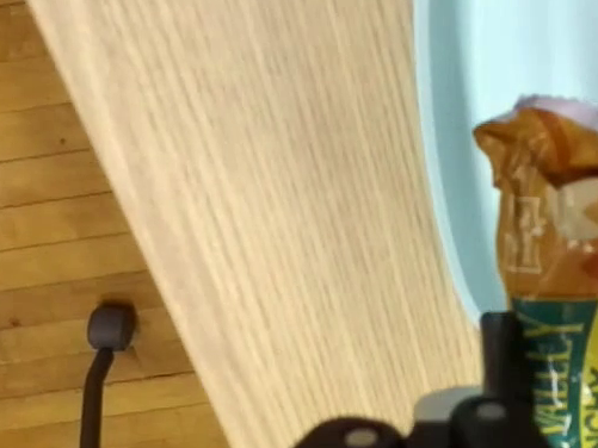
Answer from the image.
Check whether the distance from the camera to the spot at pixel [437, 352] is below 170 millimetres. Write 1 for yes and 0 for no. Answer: 0
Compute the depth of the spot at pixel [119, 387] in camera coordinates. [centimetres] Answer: Its depth is about 129.6 centimetres.
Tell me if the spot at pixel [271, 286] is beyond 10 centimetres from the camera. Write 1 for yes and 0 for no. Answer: 1
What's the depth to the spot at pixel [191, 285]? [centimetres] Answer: That's 28.8 centimetres.
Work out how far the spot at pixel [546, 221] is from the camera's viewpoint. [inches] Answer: The camera is 5.8 inches from the spot at pixel [546, 221].
